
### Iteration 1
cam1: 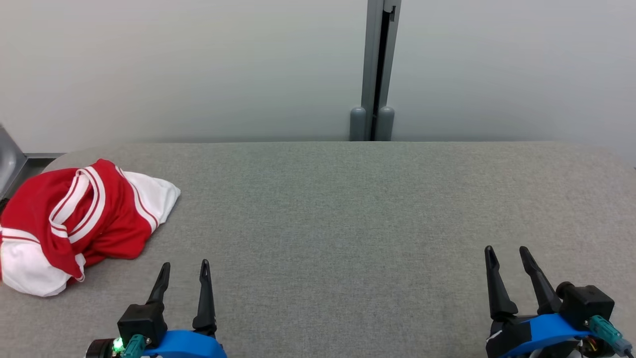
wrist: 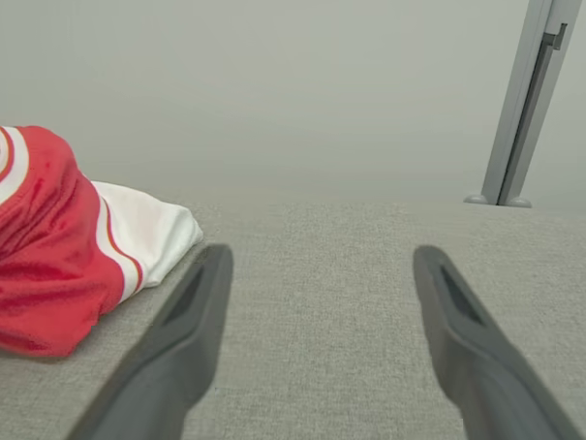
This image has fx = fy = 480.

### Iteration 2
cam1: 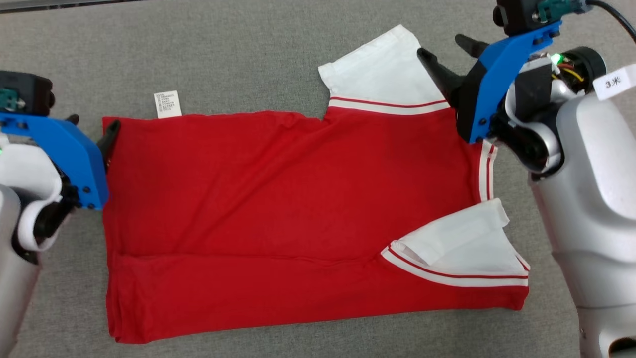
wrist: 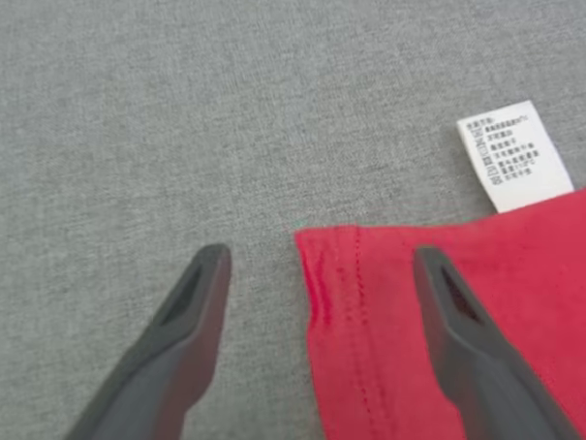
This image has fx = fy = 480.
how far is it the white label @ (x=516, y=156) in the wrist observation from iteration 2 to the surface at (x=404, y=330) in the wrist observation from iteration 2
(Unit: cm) About 6.4 cm
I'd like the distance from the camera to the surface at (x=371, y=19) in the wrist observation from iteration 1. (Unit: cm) About 64.0 cm
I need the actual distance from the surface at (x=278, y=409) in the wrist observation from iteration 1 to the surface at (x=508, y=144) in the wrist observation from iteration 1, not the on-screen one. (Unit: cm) About 61.1 cm
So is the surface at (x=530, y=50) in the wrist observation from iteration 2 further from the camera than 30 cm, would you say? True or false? False
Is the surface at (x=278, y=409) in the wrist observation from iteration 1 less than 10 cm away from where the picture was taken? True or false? False
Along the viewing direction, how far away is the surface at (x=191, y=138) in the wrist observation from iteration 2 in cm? About 15.9 cm
